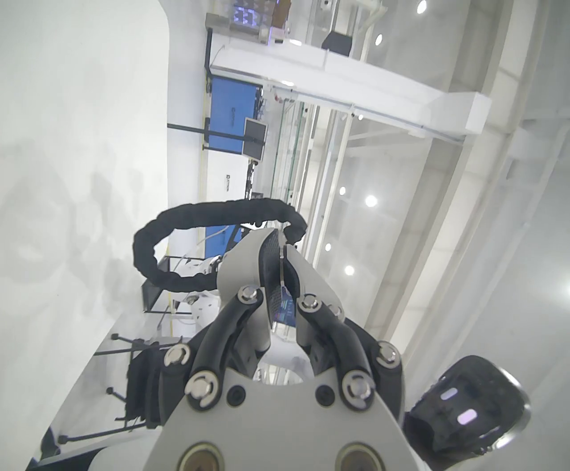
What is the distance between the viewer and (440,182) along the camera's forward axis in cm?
525.8

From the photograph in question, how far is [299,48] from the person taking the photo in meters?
3.53

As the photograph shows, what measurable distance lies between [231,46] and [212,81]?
26.07 inches

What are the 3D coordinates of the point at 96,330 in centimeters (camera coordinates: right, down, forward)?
(-29.8, 13.6, 32.6)

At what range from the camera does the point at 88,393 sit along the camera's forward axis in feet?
5.01

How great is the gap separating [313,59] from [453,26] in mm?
3937

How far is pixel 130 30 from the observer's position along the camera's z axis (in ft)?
1.04

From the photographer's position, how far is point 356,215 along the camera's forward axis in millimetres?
6455

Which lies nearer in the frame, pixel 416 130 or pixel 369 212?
pixel 416 130

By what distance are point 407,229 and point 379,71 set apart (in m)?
3.78

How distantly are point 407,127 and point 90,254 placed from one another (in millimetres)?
5859

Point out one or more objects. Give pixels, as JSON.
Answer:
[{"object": "key", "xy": [282, 267]}]

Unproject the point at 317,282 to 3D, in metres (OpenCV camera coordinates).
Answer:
(0.019, 0.020, 0.116)

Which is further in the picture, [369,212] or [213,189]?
[369,212]

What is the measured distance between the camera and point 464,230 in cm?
488.7

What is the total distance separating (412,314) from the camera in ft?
18.13

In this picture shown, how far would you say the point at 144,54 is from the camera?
377mm

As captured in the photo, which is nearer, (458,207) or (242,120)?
(242,120)
